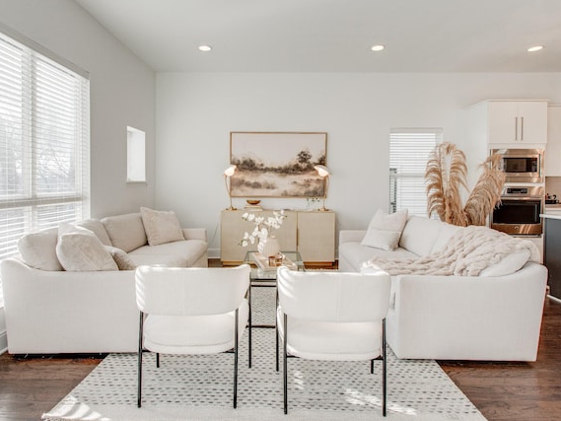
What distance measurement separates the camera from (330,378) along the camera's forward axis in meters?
2.41

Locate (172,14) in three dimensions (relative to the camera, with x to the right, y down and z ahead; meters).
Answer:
(-1.05, -1.90, 3.81)

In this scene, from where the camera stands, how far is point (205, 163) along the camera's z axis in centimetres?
602

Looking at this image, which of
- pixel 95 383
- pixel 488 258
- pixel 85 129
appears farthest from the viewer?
pixel 85 129

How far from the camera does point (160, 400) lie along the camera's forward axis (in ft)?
6.95

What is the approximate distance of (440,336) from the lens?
2.62 meters

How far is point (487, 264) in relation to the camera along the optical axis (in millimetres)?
2678

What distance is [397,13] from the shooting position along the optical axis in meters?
3.83

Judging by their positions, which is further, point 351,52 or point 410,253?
point 351,52

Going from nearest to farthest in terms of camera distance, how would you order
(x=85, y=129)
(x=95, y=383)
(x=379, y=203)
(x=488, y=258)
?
(x=95, y=383), (x=488, y=258), (x=85, y=129), (x=379, y=203)

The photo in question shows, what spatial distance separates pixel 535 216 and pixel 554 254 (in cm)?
138

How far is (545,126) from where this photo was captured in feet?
17.6

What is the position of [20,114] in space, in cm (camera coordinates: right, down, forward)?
(-197, -72, 295)

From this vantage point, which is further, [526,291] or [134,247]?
[134,247]

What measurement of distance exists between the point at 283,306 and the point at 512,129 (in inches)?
190

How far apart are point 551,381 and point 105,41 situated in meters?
4.90

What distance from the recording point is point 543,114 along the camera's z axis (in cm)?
536

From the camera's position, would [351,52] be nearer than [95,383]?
No

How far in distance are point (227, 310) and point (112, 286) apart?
1025mm

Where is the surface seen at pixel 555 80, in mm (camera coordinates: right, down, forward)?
(4014, -1901, 5871)

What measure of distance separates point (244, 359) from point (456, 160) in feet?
14.7

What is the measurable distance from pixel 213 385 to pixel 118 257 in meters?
1.17

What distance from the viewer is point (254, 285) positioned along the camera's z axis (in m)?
3.03
